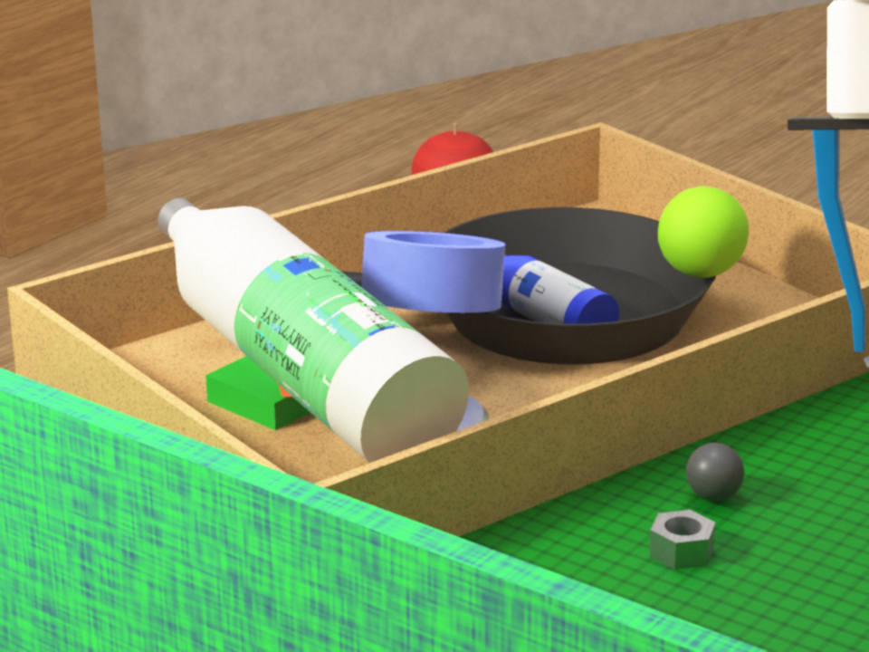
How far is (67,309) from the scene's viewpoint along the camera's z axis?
1.624m

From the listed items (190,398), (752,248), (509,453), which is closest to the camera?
(509,453)

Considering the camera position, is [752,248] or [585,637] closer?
[585,637]

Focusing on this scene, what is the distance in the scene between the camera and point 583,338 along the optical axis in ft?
5.263

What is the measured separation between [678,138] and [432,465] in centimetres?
355.5

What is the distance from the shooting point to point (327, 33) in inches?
196.15

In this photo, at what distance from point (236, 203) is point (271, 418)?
2.988 m

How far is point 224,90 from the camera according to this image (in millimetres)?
4888

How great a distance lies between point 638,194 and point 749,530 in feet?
1.797

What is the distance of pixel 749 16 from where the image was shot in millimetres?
5679

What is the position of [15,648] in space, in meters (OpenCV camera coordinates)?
(-0.267, 0.206, 1.337)

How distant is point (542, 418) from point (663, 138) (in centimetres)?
348.7

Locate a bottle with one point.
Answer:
[553,294]

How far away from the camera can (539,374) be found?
1617mm

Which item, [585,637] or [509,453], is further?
[509,453]

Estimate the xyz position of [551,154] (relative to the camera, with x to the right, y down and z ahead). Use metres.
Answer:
(0.105, -0.154, 1.886)

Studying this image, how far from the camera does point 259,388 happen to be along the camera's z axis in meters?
1.549

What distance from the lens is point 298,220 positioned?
173.4cm
